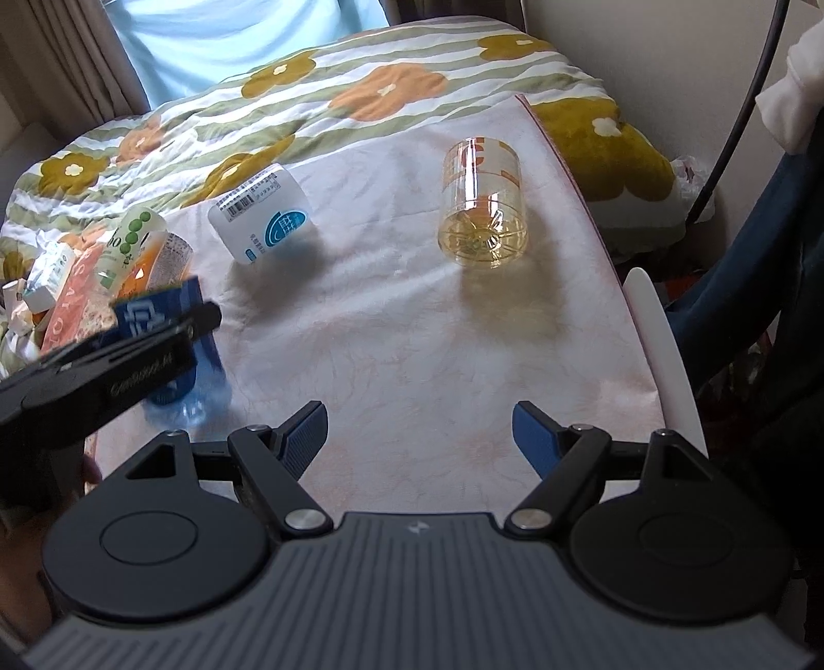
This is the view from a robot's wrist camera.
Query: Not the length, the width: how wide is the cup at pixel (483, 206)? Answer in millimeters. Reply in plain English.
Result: The cup at pixel (483, 206) is approximately 54 mm in width.
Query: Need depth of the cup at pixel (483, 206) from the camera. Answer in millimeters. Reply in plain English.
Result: The z-distance from the camera to the cup at pixel (483, 206) is 226 mm.
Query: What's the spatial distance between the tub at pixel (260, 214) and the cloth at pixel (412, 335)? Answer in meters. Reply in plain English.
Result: From the tub at pixel (260, 214) to the cloth at pixel (412, 335) it is 0.152 m.
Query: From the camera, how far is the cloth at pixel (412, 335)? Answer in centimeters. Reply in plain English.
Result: The z-distance from the camera to the cloth at pixel (412, 335) is 25.0 cm.
